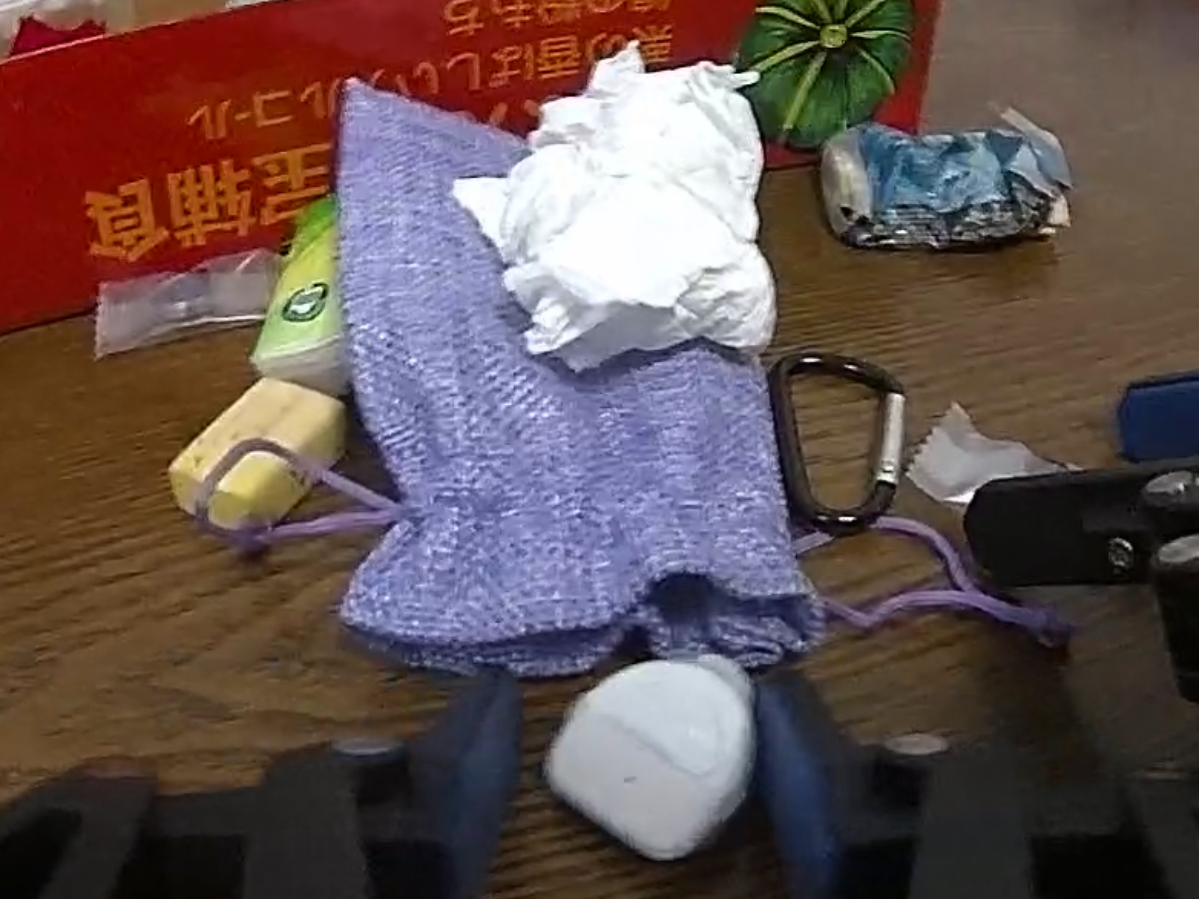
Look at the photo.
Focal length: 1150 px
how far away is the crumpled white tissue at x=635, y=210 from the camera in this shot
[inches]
8.3 inches.

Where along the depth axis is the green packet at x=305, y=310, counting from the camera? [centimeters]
22.7 centimeters.

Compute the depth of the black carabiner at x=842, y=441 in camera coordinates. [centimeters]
23.0 centimeters.

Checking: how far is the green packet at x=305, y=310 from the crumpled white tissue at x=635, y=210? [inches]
2.8 inches.

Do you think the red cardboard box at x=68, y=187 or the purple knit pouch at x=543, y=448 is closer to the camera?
The purple knit pouch.

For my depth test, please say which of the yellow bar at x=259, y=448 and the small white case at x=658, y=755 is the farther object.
The yellow bar.

